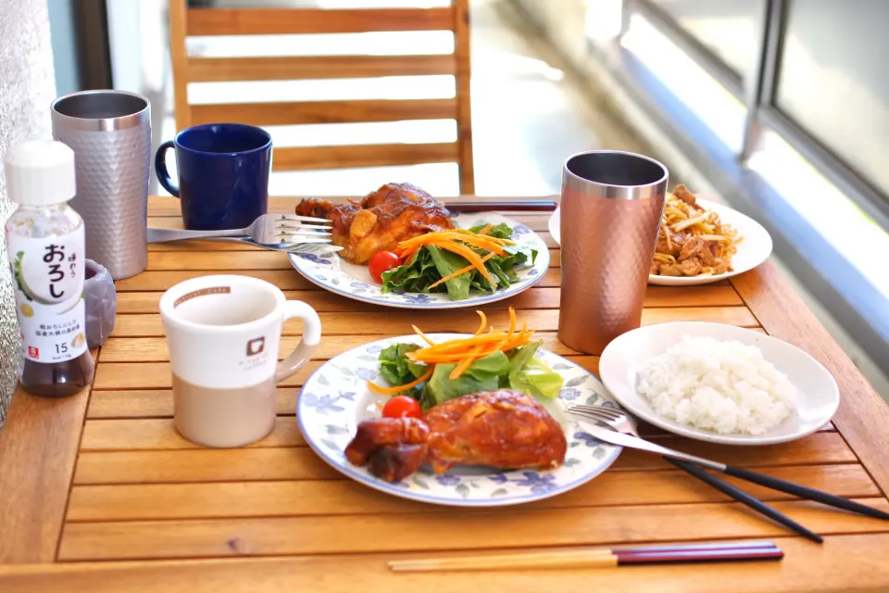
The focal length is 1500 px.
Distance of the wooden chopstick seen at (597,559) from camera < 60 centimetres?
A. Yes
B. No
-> B.
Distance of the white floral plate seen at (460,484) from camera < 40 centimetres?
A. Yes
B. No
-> B.
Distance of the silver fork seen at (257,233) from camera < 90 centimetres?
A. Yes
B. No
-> B.
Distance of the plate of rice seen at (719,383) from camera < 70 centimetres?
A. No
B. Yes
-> A.
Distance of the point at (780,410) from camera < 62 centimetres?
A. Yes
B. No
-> B.
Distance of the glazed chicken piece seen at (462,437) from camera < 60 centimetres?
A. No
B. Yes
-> A.
